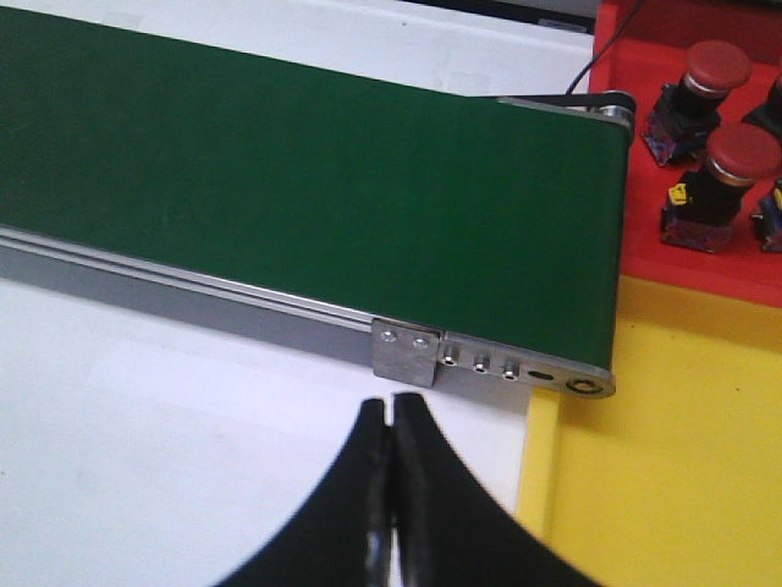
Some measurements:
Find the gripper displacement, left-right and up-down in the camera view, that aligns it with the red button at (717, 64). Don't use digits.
right nineteen centimetres, up six centimetres
